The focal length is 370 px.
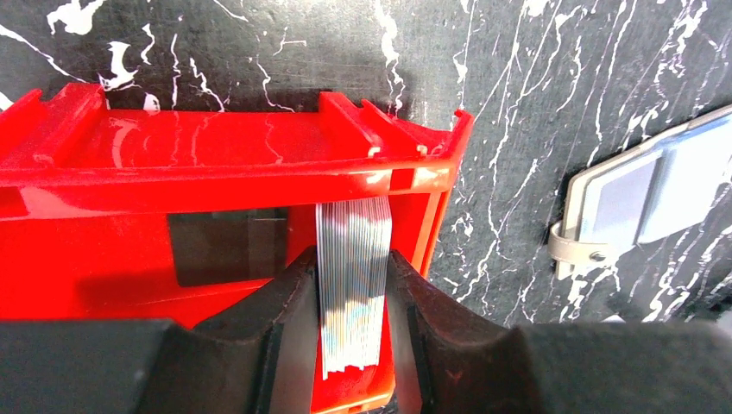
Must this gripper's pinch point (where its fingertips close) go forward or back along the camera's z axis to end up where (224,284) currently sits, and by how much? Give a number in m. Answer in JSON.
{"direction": "forward", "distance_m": 0.047}

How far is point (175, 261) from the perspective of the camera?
0.180 meters

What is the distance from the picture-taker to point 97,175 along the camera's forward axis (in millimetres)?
79

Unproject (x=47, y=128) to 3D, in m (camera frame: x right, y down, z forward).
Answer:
(-0.087, -0.023, 0.103)

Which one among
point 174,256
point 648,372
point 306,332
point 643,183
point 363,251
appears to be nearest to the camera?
point 648,372

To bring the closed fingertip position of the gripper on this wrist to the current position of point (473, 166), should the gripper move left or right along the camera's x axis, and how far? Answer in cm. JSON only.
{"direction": "right", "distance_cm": 6.9}

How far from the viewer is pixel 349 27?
15.3cm

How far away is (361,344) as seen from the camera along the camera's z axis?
0.148 meters

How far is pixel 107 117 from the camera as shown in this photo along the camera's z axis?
0.432 ft

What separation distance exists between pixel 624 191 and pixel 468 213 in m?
0.120

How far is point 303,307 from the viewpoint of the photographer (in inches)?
3.81

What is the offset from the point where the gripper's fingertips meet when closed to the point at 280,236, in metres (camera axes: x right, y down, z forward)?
(-0.038, -0.004, 0.044)

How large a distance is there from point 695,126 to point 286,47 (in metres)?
0.287

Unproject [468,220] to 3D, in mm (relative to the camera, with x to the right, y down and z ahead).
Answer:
(70, 6, 238)

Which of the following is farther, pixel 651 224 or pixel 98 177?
pixel 651 224

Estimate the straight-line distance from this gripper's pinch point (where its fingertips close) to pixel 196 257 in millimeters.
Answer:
84

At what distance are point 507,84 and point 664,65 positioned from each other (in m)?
0.115

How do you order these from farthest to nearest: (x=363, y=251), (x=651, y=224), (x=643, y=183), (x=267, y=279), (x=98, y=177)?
(x=651, y=224), (x=643, y=183), (x=267, y=279), (x=363, y=251), (x=98, y=177)

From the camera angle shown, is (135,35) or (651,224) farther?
(651,224)

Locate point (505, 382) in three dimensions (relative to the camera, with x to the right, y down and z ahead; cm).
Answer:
(1.6, 1.8, 3.9)

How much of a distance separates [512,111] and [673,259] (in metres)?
0.305

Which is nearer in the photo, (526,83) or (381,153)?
(381,153)

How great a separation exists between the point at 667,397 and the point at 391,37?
6.28 inches

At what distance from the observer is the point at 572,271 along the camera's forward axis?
301mm

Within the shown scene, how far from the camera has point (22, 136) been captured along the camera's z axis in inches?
3.80

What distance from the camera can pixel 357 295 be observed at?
0.135 meters

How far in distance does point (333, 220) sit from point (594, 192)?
211 mm
